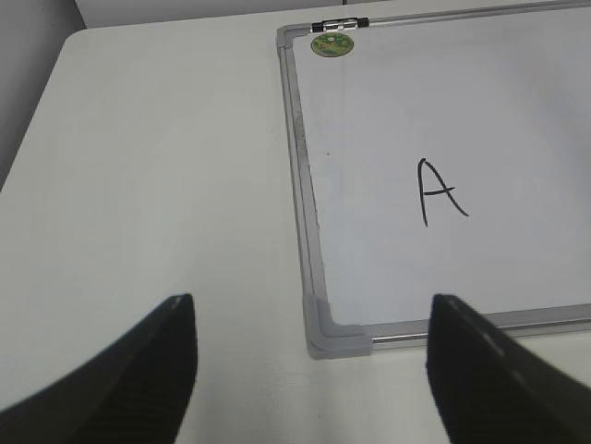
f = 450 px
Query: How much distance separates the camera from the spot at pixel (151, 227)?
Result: 0.43 meters from the camera.
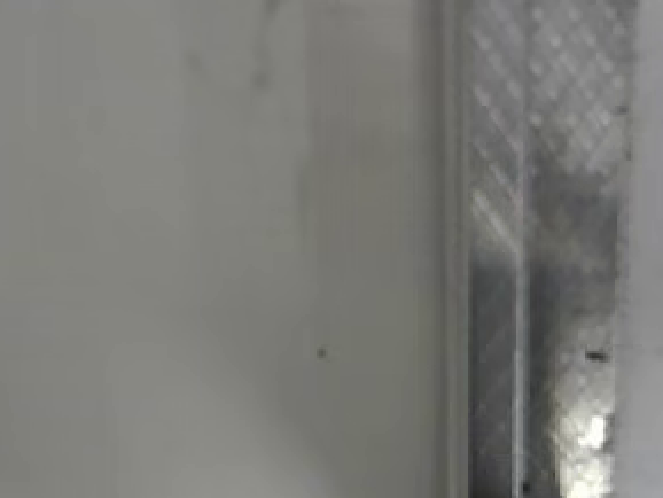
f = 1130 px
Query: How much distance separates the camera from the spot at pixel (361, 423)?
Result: 0.12 meters from the camera.
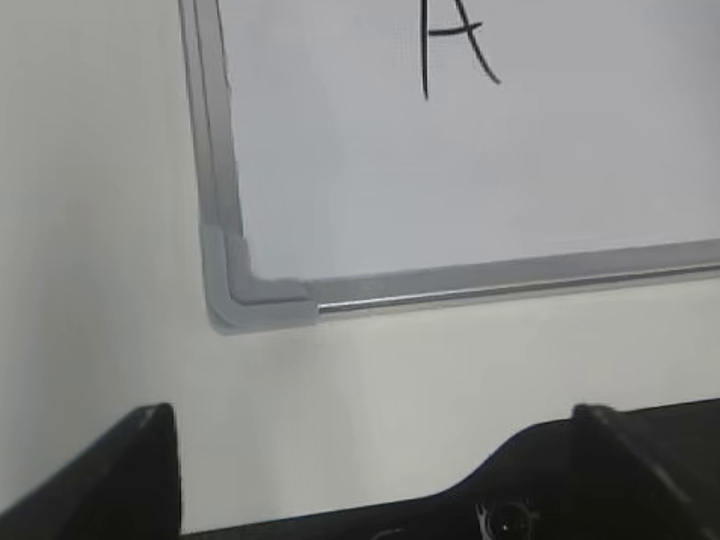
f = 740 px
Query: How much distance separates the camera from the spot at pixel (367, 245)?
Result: 0.35 meters from the camera.
